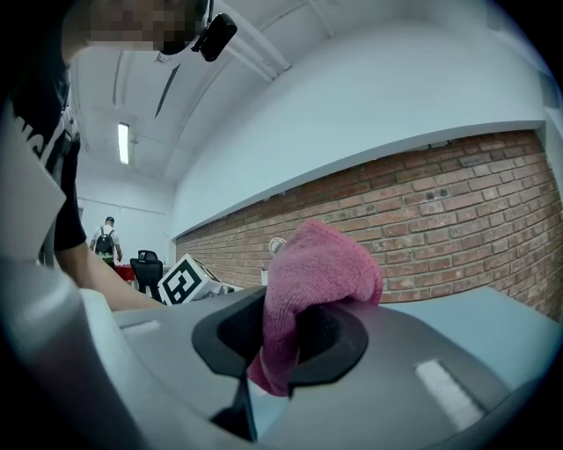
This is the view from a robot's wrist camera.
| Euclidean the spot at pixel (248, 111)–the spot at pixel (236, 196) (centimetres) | 106 |
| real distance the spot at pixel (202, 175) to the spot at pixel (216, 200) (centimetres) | 83 |
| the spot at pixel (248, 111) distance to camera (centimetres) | 121 |
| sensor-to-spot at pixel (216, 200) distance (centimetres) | 124 |
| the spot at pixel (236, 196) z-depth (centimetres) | 101 |
